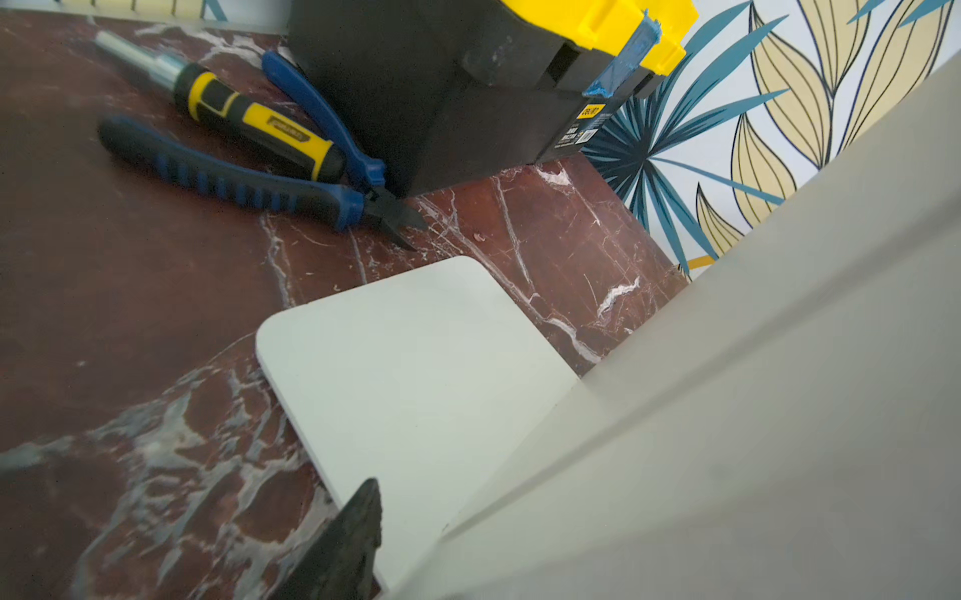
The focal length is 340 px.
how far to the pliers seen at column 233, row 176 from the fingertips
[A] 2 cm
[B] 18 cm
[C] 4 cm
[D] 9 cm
B
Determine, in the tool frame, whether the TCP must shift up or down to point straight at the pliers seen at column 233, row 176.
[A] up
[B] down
A
